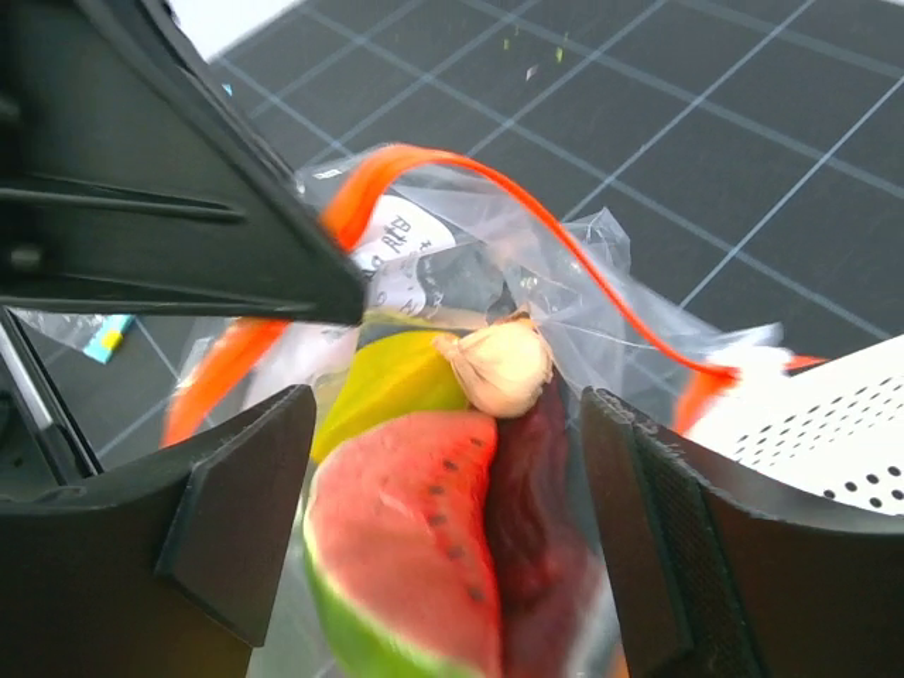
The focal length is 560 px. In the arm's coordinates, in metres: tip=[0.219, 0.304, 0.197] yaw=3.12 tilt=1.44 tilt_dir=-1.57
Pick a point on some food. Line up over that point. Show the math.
Food: at (400, 375)
Going straight down, the gripper lands at: (506, 546)
Offset right in the picture ≈ -0.039 m
Offset up in the picture ≈ 0.061 m
Picture right, in the arm's axes = (cos(yaw), sin(yaw)) = (cos(3.12), sin(3.12)) = (-1.000, 0.022)
Picture up, in the arm's axes = (-sin(yaw), cos(yaw)) = (-0.022, -1.000)
Move = offset right × picture right + offset up × picture up = -0.039 × (-1.000, 0.022) + 0.061 × (-0.022, -1.000) = (0.038, -0.062) m
New position = tip + move = (0.219, 0.304) + (0.038, -0.062) = (0.257, 0.242) m
Length of the move = √(0.038² + (-0.062)²) = 0.073 m
Lined up already (within 0.02 m)? 0.073 ≥ 0.02, so no
